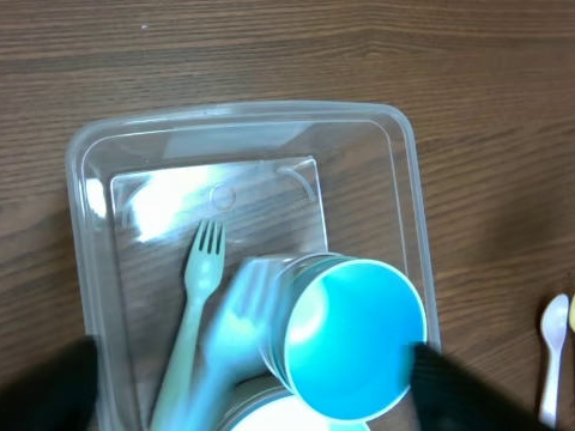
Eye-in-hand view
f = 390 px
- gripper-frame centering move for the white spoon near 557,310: 12 in right / 7 in down
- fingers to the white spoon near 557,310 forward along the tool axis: 9 in
